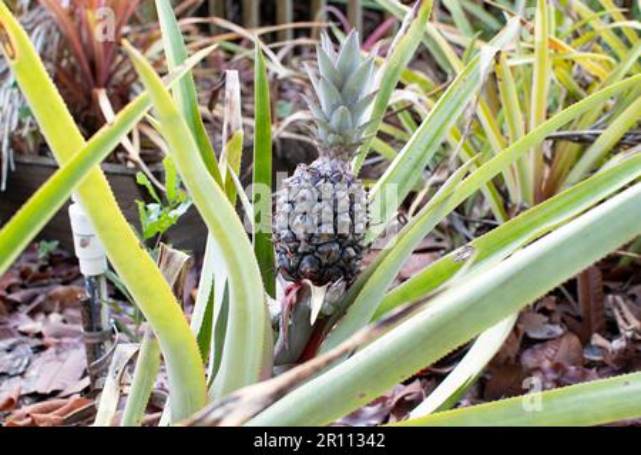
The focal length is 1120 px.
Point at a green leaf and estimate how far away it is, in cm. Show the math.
Location: (222, 236)
Edge pixels: (134, 49), (259, 376)
Span in pixels = √((259 - 134)² + (376 - 49)²) = 350 px
True span ≈ 29.4 cm
Distance = focal length × true span / span in pixels = 1120 × 29.4 / 350 = 94.1 cm
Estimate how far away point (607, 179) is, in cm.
104.0
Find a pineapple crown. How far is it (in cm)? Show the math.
Location: (342, 95)
Edge pixels: (338, 157), (352, 31)
Span in pixels = √((352 - 338)² + (157 - 31)²) = 127 px
True span ≈ 12.1 cm
Distance = focal length × true span / span in pixels = 1120 × 12.1 / 127 = 106.7 cm
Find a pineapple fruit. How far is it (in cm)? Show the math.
Location: (328, 179)
Edge pixels: (314, 282), (353, 31)
Span in pixels = √((353 - 314)² + (282 - 31)²) = 254 px
True span ≈ 24.4 cm
Distance = focal length × true span / span in pixels = 1120 × 24.4 / 254 = 107.6 cm
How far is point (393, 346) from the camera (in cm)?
89.0
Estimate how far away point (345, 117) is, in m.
1.071
